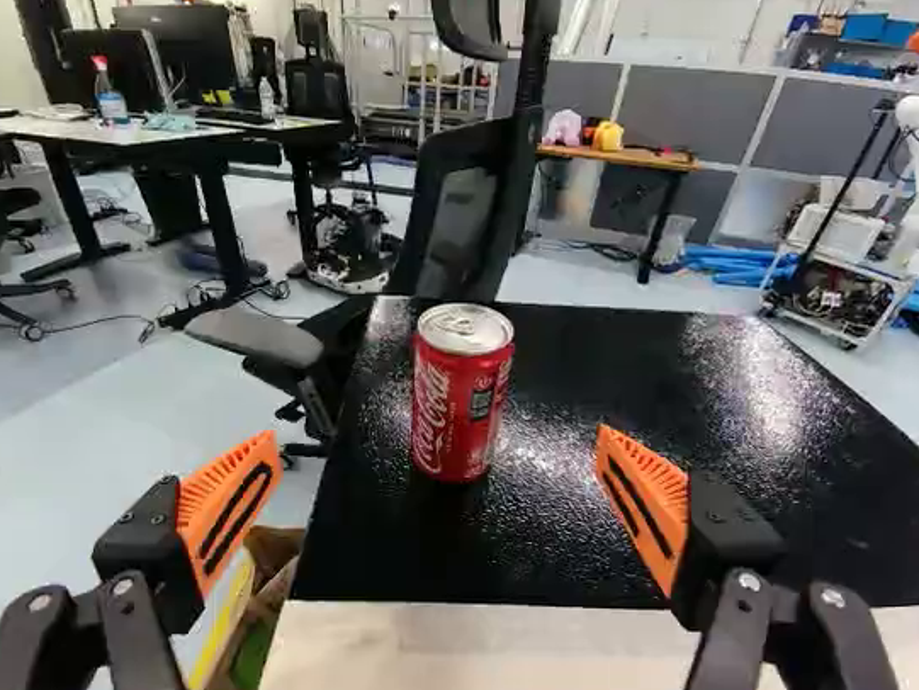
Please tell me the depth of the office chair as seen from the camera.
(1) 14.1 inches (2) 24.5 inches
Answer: 2
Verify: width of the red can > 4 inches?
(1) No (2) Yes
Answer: 1
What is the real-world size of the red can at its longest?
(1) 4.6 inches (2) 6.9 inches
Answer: 1
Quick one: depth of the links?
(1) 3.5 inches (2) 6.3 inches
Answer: 1
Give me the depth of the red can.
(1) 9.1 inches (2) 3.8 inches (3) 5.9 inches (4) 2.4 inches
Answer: 1
